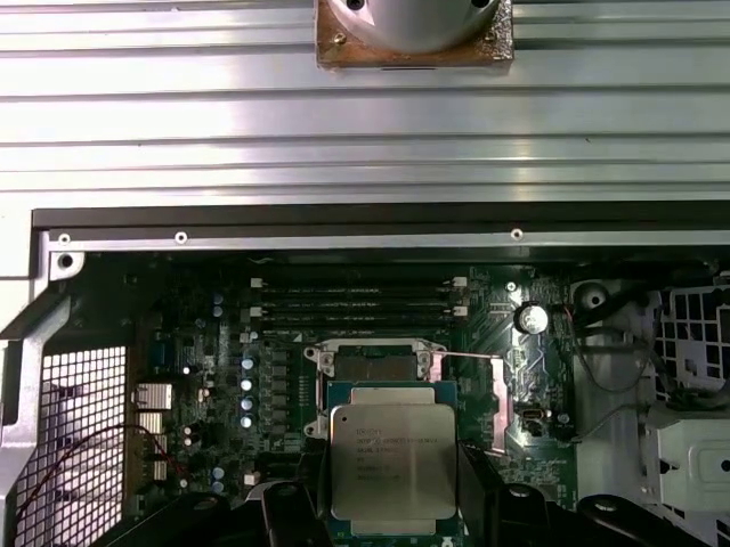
The surface at (112, 195) and the cpu @ (391, 465) sit about 33.3 centimetres from each other.
The camera sees the cpu @ (391, 465) at a depth of 14.6 centimetres.
Measured from the camera, the surface at (99, 305) is 23.3 centimetres away.
When the surface at (400, 523) and the surface at (51, 32) are compared by camera distance, the farther is the surface at (51, 32).
